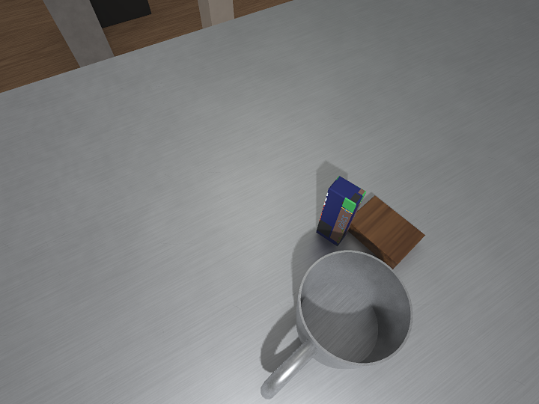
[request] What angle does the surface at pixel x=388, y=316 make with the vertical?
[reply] 3°
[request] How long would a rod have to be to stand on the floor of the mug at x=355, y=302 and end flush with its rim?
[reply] 6.0cm
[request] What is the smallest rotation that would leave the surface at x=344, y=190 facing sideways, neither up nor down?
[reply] 90°
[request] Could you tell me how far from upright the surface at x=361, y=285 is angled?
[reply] 4°
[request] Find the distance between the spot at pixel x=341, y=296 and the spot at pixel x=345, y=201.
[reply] 8.5cm
